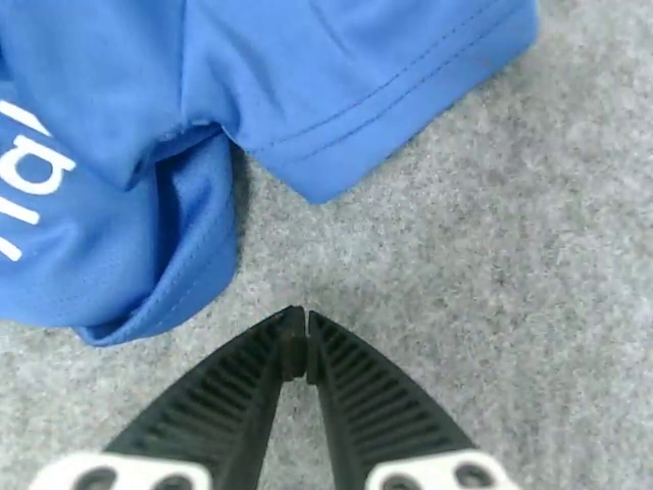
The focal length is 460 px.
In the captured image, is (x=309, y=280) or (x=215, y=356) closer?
(x=215, y=356)

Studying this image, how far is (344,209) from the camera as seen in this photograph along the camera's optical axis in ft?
0.451

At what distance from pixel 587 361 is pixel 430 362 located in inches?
1.91

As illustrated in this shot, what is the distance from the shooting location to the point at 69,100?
121 millimetres

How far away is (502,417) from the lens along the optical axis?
5.37 inches

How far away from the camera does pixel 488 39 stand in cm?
13.5

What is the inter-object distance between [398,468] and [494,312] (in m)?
0.076

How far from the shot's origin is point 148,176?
128 mm

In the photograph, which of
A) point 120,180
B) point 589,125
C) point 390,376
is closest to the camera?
point 390,376

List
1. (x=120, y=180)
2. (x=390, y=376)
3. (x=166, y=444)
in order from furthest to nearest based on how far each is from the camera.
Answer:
(x=120, y=180), (x=390, y=376), (x=166, y=444)

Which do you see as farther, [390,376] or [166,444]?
[390,376]

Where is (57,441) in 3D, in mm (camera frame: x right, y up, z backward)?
(-77, -54, -128)

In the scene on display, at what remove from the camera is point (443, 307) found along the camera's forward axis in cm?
13.8

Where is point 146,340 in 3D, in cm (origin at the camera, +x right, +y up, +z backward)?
(-5.4, -2.7, -13.1)

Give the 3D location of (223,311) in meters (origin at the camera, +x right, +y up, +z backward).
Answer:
(-0.032, -0.019, -0.133)

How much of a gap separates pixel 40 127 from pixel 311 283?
85 mm

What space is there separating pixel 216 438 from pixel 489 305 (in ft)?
0.292

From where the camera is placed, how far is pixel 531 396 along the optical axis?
138mm

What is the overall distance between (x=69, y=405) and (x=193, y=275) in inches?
2.05

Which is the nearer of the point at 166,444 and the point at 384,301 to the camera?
the point at 166,444

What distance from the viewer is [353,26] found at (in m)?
0.131

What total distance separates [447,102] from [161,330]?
10.6 centimetres

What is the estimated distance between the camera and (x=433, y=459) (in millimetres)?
76
